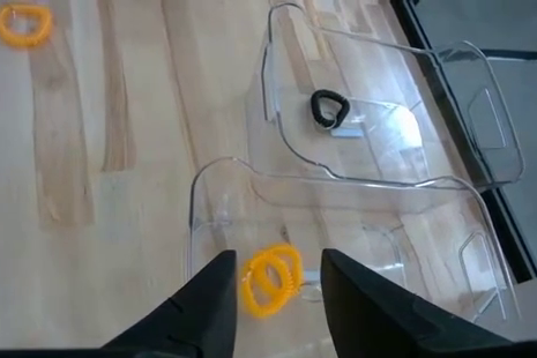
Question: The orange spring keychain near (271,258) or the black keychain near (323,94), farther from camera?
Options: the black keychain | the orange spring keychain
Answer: the black keychain

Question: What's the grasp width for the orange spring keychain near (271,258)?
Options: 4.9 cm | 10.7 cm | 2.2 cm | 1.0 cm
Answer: 4.9 cm

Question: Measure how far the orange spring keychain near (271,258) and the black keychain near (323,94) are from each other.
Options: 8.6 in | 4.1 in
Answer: 8.6 in

